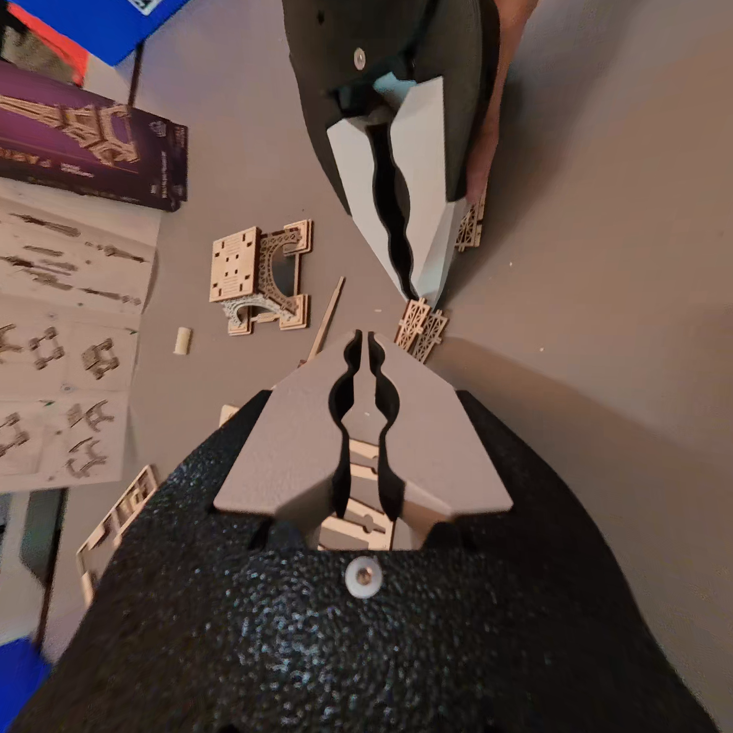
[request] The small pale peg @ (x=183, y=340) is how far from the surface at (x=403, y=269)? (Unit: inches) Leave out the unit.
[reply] 9
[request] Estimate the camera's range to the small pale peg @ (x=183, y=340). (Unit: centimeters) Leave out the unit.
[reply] 29
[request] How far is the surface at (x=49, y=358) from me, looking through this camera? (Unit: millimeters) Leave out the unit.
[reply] 291
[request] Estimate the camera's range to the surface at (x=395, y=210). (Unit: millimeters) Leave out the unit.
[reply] 161
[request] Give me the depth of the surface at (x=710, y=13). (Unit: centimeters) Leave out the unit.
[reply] 14
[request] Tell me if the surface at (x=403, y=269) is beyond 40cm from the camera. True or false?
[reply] false
